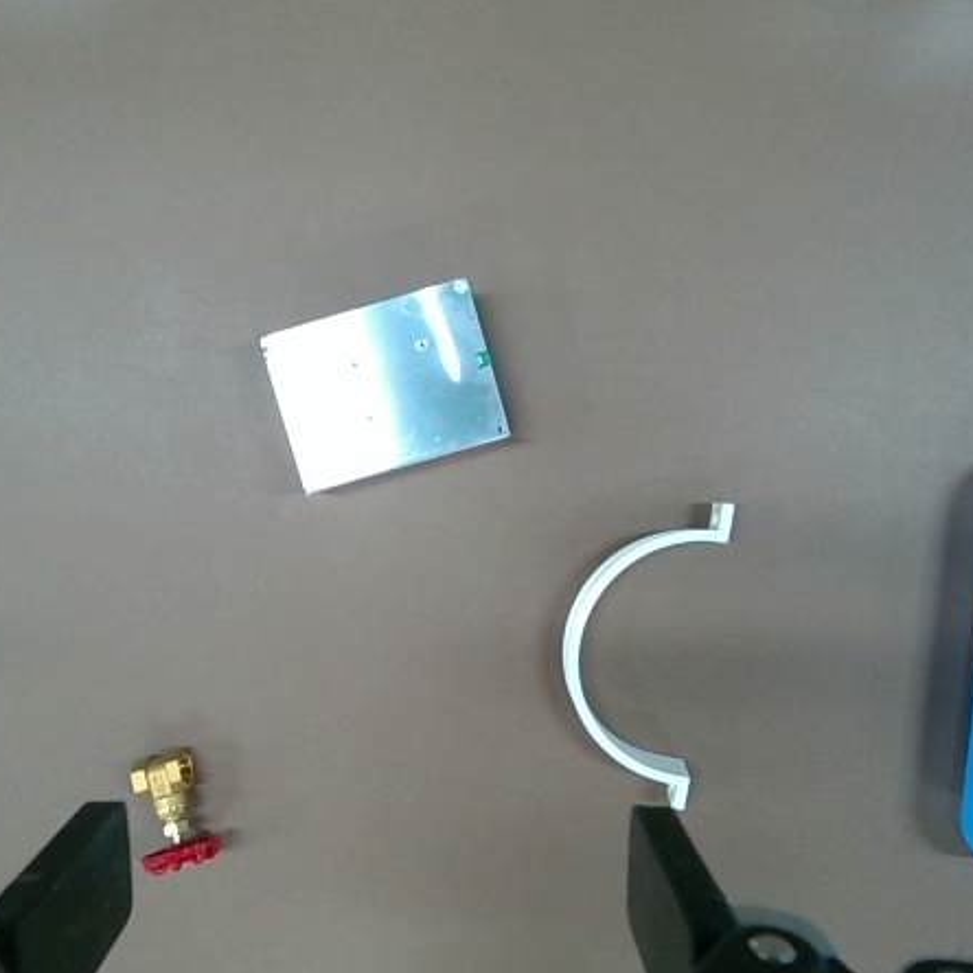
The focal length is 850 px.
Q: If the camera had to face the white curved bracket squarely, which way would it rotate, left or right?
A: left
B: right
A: B
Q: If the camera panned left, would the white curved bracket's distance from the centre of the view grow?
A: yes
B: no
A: A
